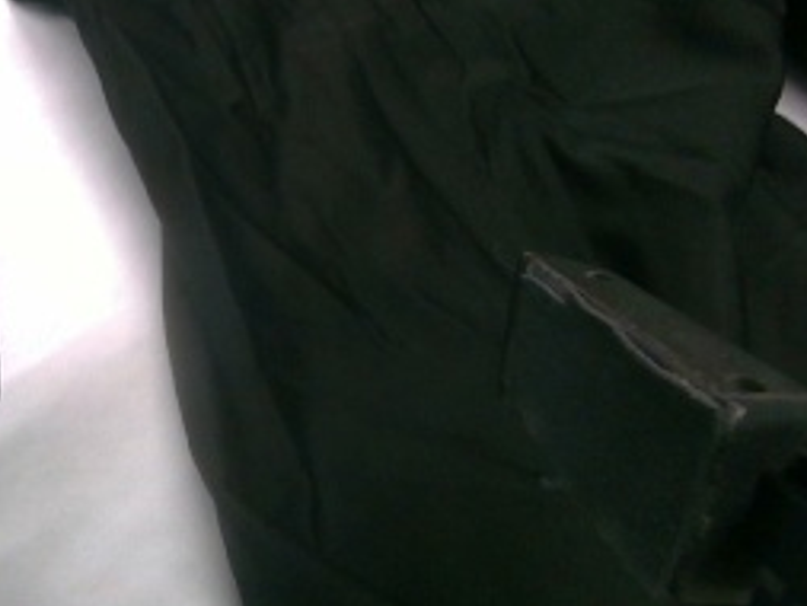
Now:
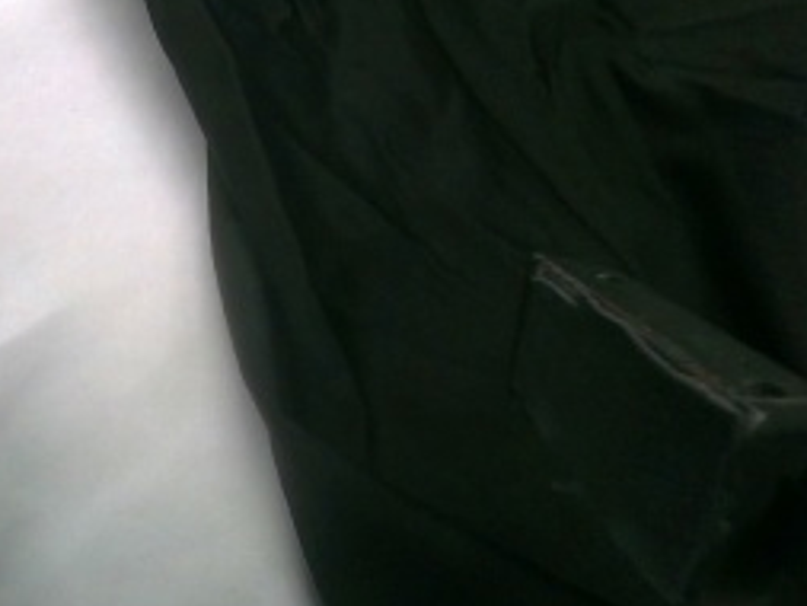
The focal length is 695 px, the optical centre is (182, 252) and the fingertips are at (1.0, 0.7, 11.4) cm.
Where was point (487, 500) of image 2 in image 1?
[426, 569]
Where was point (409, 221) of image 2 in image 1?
[354, 295]
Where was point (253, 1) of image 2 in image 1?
[206, 81]
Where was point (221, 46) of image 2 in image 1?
[172, 130]
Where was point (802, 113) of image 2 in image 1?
[713, 191]
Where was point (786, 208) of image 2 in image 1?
[701, 280]
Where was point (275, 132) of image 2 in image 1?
[225, 212]
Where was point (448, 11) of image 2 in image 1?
[393, 87]
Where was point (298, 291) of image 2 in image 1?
[244, 369]
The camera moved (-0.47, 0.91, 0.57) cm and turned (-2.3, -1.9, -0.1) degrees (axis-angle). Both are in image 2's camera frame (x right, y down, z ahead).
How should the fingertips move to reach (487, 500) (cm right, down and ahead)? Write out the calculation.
Same point in image 1: (426, 569)
Lens distortion: small
Without the rotation = (426, 569) rotated by (2.3, 1.9, 0.1) degrees = (447, 540)
Disparity in x = 447 − 487 = -40 px
Pixels from centre = 447 − 182 = 265 px
Depth = (focal length × move right − pixels from centre × move ahead) ÷ disparity = (695 × (-0.47) − 265 × 0.57) ÷ (-40) = (-326.65 − 151.05) ÷ (-40) = -477.7 ÷ (-40) = 11.9 cm
Right of the camera = (x − centre x) × depth ÷ focal length = (487 − 182) × 11.9 ÷ 695 = 5.2 cm
Down from the camera = (y − centre y) × depth ÷ focal length = (500 − 252) × 11.9 ÷ 695 = 4.2 cm
Offset = (right, down, depth) − fingertips = (5.2, 4.2, 11.9) − (1.0, 0.7, 11.4) = (4.2, 3.5, 0.5) cm
Would closing now pinch that exact spot? no
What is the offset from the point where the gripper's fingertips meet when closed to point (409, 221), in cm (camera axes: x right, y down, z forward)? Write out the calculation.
Same point in image 1: (354, 295)
Lens distortion: small
Without the rotation = (354, 295) rotated by (2.3, 1.9, 0.1) degrees = (378, 268)
Disparity in y = 268 − 221 = 47 px
Pixels from centre = 268 − 252 = 16 px
Depth = (focal length × move down − pixels from centre × move ahead) ÷ disparity = (695 × 0.91 − 16 × 0.57) ÷ 47 = (632.45 − 9.12) ÷ 47 = 623.33 ÷ 47 = 13.3 cm
Right of the camera = (x − centre x) × depth ÷ focal length = (409 − 182) × 13.3 ÷ 695 = 4.3 cm
Down from the camera = (y − centre y) × depth ÷ focal length = (221 − 252) × 13.3 ÷ 695 = -0.6 cm
Offset = (right, down, depth) − fingertips = (4.3, -0.6, 13.3) − (1.0, 0.7, 11.4) = (3.3, -1.3, 1.9) cm
Would closing now pinch that exact spot? no
